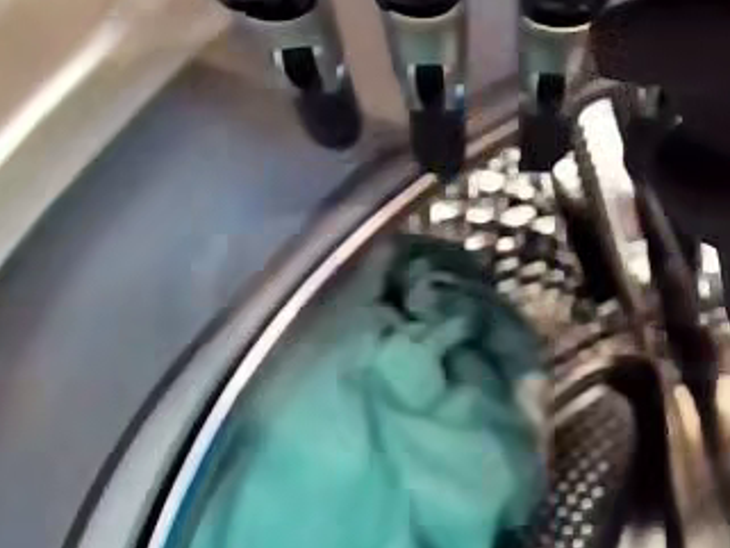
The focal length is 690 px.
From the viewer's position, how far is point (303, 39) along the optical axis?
136mm

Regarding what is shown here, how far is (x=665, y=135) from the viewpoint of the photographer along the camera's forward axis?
0.065 meters

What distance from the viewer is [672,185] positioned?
0.216ft

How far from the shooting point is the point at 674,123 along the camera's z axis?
2.48 inches

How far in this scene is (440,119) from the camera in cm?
16.8
